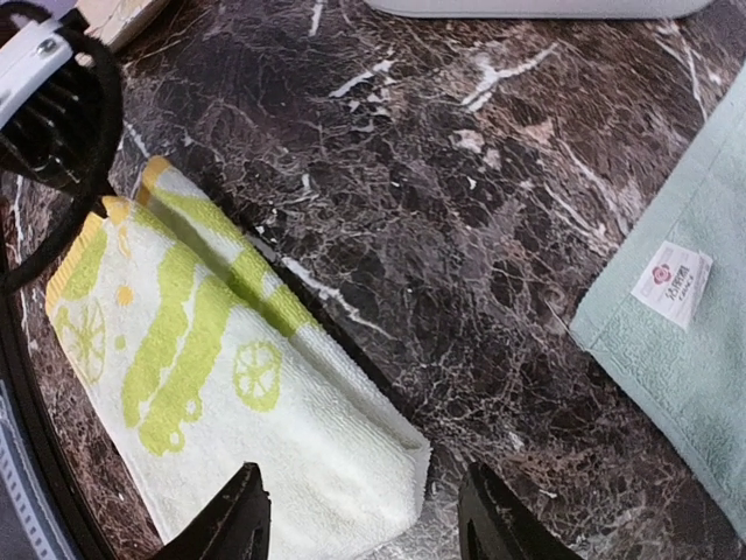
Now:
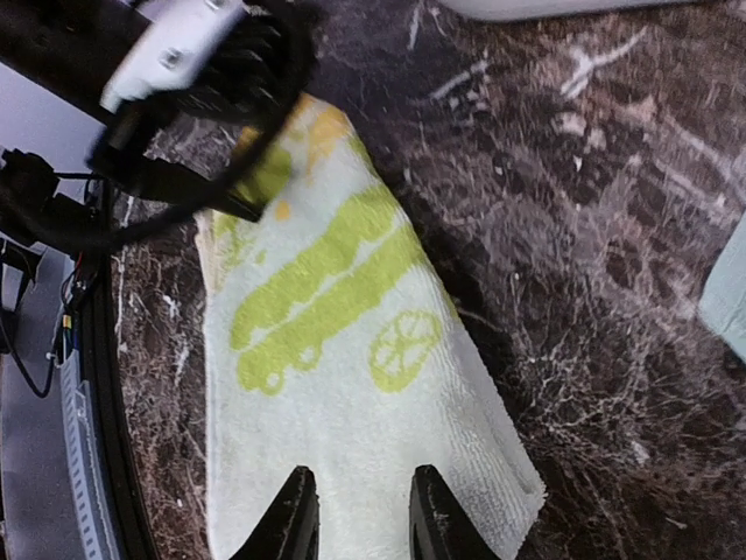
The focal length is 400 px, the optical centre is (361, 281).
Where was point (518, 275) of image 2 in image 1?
[410, 290]
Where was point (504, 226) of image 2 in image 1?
[398, 242]
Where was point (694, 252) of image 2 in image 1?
[570, 276]
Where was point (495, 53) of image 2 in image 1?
[400, 51]
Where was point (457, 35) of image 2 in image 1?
[362, 25]
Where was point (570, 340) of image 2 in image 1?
[456, 349]
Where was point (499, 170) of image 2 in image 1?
[396, 184]
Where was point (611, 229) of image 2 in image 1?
[497, 251]
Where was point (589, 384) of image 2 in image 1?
[472, 386]
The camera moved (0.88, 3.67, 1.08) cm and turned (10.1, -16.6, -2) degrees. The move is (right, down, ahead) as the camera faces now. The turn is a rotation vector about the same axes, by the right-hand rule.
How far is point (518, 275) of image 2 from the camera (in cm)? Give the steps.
In image 1: (410, 290)
Lens distortion: too large to triangulate
Estimated depth ≈ 14.5 cm
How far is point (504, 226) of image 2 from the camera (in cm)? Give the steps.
In image 1: (398, 242)
Lens distortion: small
With the camera's turn undone = (398, 242) rotated by (-10.1, 16.6, 2) degrees = (522, 316)
Parallax in y = 316 - 226 = 90 px
Pixels from centre = 316 - 281 = 35 px
Depth = (focal length · move down - pixels from centre · move ahead) / parallax = (400 · 3.67 - 35 · 1.08) / 90 = (1468 - 37.8) / 90 = 1430.2 / 90 = 15.9 cm
